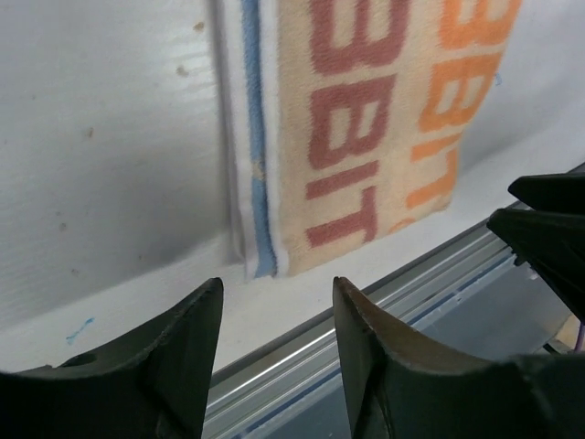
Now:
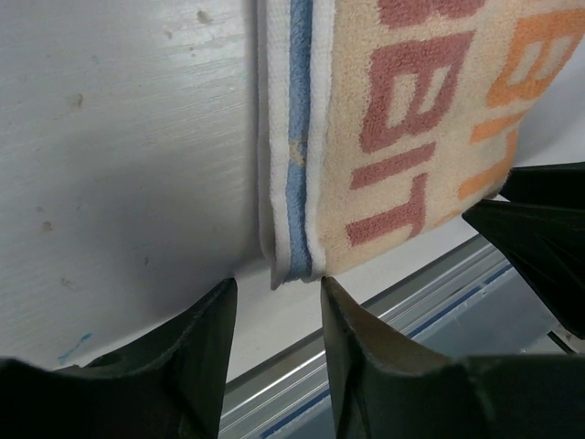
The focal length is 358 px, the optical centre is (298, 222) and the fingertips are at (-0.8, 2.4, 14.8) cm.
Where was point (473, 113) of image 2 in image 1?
[409, 137]
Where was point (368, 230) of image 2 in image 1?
[326, 234]
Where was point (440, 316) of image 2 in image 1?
[414, 321]
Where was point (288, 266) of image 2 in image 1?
[256, 263]
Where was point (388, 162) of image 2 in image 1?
[337, 177]
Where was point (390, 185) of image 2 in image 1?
[342, 196]
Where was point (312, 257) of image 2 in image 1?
[276, 256]
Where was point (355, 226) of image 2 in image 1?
[313, 230]
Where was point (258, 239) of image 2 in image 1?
[232, 239]
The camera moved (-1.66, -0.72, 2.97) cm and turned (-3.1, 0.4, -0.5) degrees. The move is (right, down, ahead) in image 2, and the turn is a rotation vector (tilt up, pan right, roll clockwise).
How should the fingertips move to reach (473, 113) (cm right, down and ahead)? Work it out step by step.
In image 1: (409, 137)
Lens distortion: small
Corrected for the turn = (409, 137) rotated by (3.1, -0.4, 0.5) degrees = (409, 117)
Disparity in x = 409 − 473 = -64 px
Pixels from centre = 409 − 298 = 111 px
Depth = (focal length × move right − pixels from centre × move ahead) ÷ disparity = (358 × (-1.66) − 111 × 2.97) ÷ (-64) = (-594.28 − 329.67) ÷ (-64) = -923.95 ÷ (-64) = 14.4 cm
Right of the camera = (x − centre x) × depth ÷ focal length = (473 − 298) × 14.4 ÷ 358 = 7.0 cm
Down from the camera = (y − centre y) × depth ÷ focal length = (113 − 222) × 14.4 ÷ 358 = -4.4 cm
Offset = (right, down, depth) − fingertips = (7.0, -4.4, 14.4) − (-0.8, 2.4, 14.8) = (7.8, -6.8, -0.4) cm
Would the fingertips close on that exact spot? no
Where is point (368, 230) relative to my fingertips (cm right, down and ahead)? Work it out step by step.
In image 1: (326, 234)
Lens distortion: small
Corrected for the turn = (326, 234) rotated by (3.1, -0.4, 0.5) degrees = (323, 215)
Disparity in x = 323 − 368 = -45 px
Pixels from centre = 323 − 298 = 25 px
Depth = (focal length × move right − pixels from centre × move ahead) ÷ disparity = (358 × (-1.66) − 25 × 2.97) ÷ (-45) = (-594.28 − 74.25) ÷ (-45) = -668.53 ÷ (-45) = 14.9 cm
Right of the camera = (x − centre x) × depth ÷ focal length = (368 − 298) × 14.9 ÷ 358 = 2.9 cm
Down from the camera = (y − centre y) × depth ÷ focal length = (230 − 222) × 14.9 ÷ 358 = 0.3 cm
Offset = (right, down, depth) − fingertips = (2.9, 0.3, 14.9) − (-0.8, 2.4, 14.8) = (3.7, -2.1, 0.1) cm
Would the fingertips close on that exact spot? no
